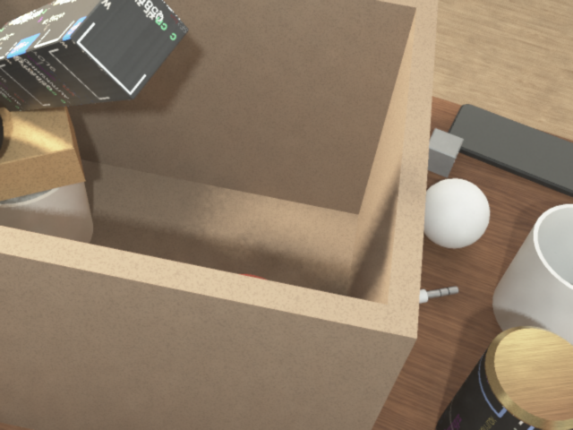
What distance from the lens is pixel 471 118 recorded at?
698mm

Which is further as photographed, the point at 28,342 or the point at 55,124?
the point at 55,124

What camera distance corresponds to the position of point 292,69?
1.632ft

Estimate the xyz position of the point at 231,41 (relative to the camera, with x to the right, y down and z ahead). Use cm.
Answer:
(-4.0, -12.6, 48.8)

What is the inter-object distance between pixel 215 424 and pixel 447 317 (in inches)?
9.31

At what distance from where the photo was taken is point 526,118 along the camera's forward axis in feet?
6.738

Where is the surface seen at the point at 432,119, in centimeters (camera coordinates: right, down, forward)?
(15.4, -10.0, 70.4)

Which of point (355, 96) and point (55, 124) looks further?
point (355, 96)

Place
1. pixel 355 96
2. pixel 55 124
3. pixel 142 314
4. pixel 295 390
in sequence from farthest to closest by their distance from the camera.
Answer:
pixel 355 96 → pixel 55 124 → pixel 295 390 → pixel 142 314

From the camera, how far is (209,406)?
37.9cm

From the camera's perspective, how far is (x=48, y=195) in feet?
1.569

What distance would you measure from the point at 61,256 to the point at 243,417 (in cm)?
15.0

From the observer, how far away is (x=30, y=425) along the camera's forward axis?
0.459 metres

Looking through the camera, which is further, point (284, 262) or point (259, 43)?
point (284, 262)

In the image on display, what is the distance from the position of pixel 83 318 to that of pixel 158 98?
26.2 cm

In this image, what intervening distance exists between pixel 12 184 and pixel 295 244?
0.234 m

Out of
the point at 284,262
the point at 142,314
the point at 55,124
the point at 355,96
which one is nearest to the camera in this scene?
the point at 142,314

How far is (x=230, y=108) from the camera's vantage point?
0.538 meters

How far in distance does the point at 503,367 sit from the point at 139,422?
0.223m

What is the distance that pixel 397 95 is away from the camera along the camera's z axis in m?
0.457

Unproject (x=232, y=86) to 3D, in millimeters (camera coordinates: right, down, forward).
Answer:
(-42, -100, 520)

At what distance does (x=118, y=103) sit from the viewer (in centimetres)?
55.6

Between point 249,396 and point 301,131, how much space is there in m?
0.249
